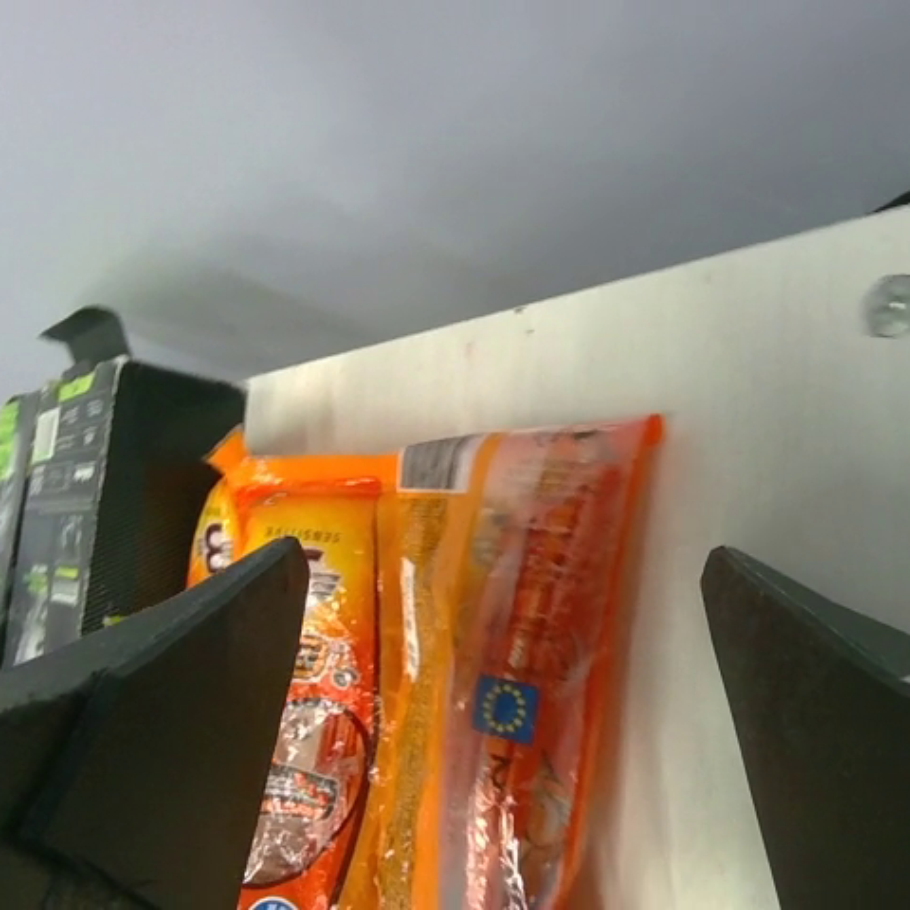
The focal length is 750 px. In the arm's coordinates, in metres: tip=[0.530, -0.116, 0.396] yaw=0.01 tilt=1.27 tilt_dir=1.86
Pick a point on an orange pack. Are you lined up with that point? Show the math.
Orange pack: pixel (505, 526)
Where the gripper would land, going straight down: (545, 567)
Error right in the image ≈ -0.011 m
Error up in the image ≈ 0.011 m
Image right, in the arm's axes = (cos(yaw), sin(yaw)) = (cos(0.01), sin(0.01)) = (1.000, 0.010)
Image up, in the arm's axes = (-sin(yaw), cos(yaw)) = (-0.010, 1.000)
Move = error right × image right + error up × image up = -0.011 × (1.000, 0.010) + 0.011 × (-0.010, 1.000) = (-0.011, 0.011) m
Goal = tip + move = (0.530, -0.116) + (-0.011, 0.011) = (0.519, -0.105) m
Distance to move = √((-0.011)² + 0.011²) = 0.016 m
Lined up (within 0.02 m)? 0.016 < 0.02, so yes
